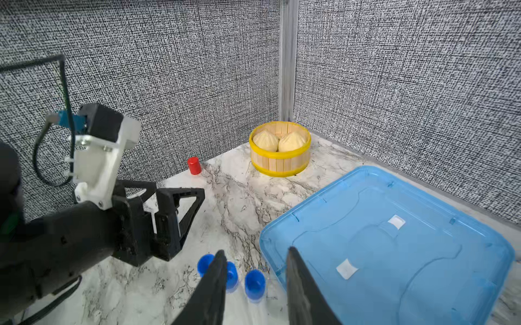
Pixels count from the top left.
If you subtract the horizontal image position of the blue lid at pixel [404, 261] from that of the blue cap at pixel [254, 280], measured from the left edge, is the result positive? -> No
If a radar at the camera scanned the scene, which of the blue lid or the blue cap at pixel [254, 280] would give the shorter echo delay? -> The blue cap
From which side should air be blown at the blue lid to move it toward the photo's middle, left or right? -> Right
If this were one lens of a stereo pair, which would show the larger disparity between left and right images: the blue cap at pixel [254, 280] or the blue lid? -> The blue cap
